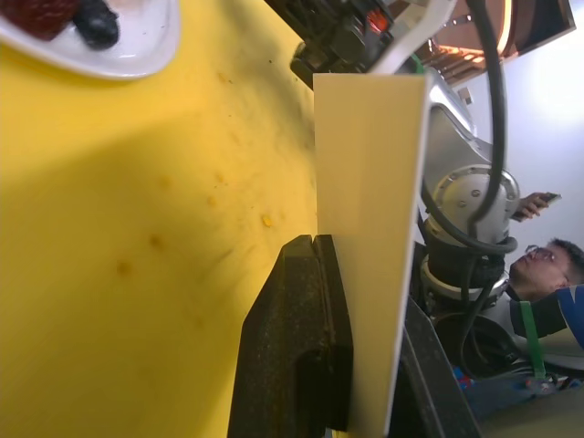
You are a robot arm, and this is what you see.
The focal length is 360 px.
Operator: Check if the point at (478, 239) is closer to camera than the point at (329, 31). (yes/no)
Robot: no
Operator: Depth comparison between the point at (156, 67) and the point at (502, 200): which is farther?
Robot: the point at (502, 200)
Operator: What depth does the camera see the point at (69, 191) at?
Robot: 9 cm
